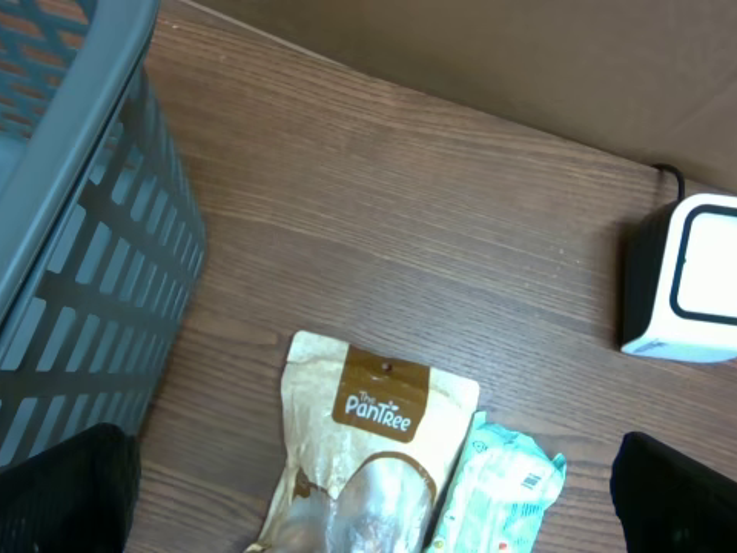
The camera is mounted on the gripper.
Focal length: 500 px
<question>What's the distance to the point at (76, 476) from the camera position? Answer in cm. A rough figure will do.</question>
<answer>roughly 8 cm</answer>
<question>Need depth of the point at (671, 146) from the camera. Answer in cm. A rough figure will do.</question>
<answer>roughly 43 cm</answer>
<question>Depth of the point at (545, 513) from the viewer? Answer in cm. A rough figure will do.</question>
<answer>roughly 39 cm</answer>
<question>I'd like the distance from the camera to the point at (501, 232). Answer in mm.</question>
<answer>roughly 437 mm</answer>
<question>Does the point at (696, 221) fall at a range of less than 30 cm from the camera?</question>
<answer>nope</answer>
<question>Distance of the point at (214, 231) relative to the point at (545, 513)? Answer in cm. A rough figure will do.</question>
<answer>roughly 35 cm</answer>
